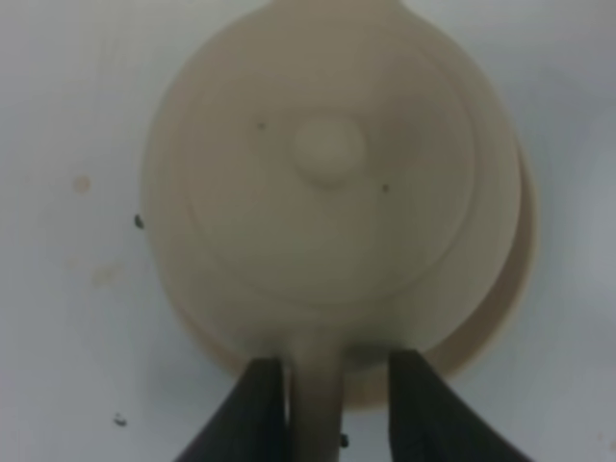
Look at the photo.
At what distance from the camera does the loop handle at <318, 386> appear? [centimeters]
It's roughly 12.2 cm from the lens.
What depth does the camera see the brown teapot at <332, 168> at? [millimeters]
It's roughly 129 mm from the lens.
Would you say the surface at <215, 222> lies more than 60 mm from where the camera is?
yep
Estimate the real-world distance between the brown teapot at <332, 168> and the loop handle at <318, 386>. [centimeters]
It comes to 4.7 cm.
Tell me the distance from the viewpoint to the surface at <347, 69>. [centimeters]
Maybe 13.3 cm.
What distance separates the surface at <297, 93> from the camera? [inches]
The surface at <297, 93> sits about 5.2 in away.
